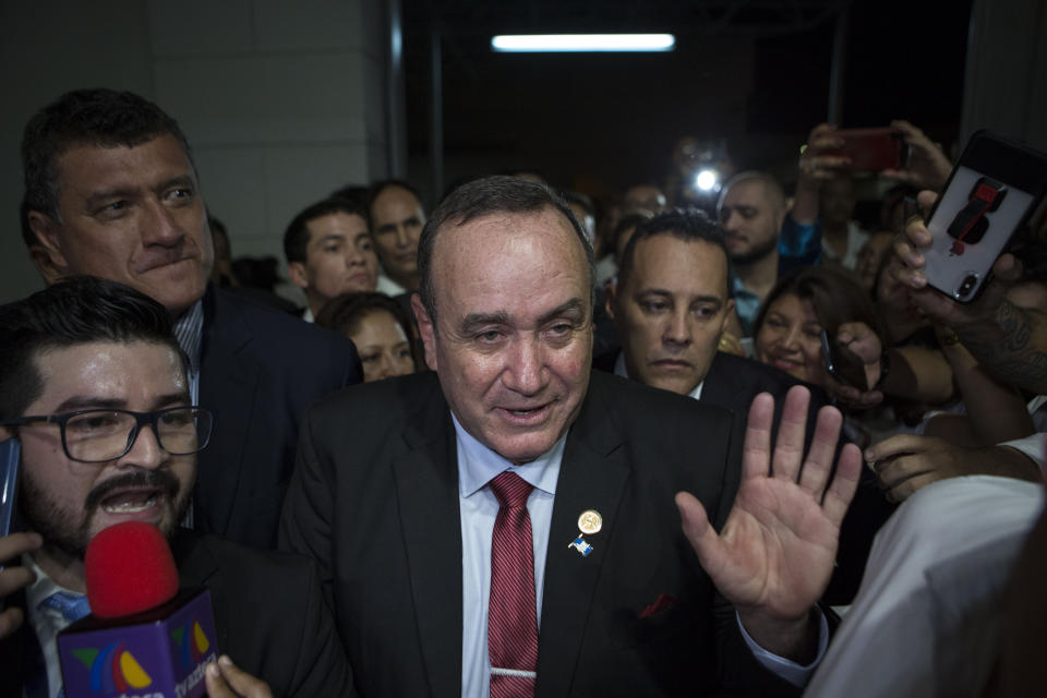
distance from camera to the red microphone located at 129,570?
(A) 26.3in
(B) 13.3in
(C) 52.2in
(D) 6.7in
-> (A) 26.3in
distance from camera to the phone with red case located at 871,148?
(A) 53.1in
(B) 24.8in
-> (A) 53.1in
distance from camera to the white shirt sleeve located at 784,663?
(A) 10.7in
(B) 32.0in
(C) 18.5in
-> (B) 32.0in
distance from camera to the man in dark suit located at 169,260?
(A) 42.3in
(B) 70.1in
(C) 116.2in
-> (A) 42.3in
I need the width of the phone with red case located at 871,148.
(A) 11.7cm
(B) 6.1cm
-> (B) 6.1cm
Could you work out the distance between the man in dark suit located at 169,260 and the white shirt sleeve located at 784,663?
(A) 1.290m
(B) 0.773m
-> (B) 0.773m
